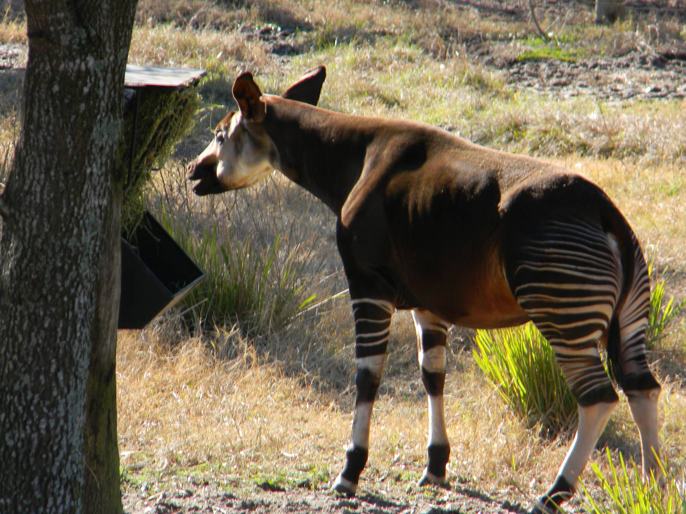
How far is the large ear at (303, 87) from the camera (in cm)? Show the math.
Endpoints: (322, 64), (309, 104)
True size ≈ 17.5 cm
Apparent size = √((322 - 309)² + (104 - 64)²) = 42 px
Focal length ≈ 6590 px
Depth = focal length × true size / apparent size = 6590 × 17.5 / 42 = 2745.8 cm
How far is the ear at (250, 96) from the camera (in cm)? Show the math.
Endpoints: (240, 74), (260, 122)
True size ≈ 21.8 cm
Apparent size = √((260 - 240)² + (122 - 74)²) = 52 px
Depth = focal length × true size / apparent size = 6590 × 21.8 / 52 = 2762.7 cm
